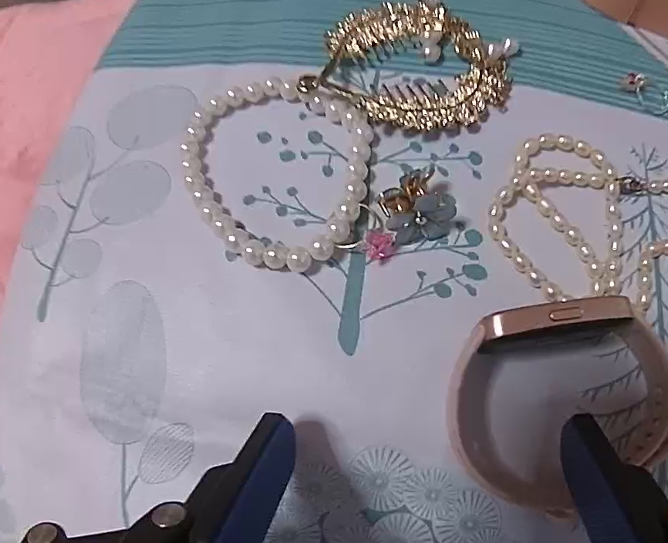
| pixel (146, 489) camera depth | 0.131 m |
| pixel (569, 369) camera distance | 0.126 m |
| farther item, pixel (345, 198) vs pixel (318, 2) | Pixel (318, 2) |
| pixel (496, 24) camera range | 0.176 m |
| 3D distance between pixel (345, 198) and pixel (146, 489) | 0.113 m |
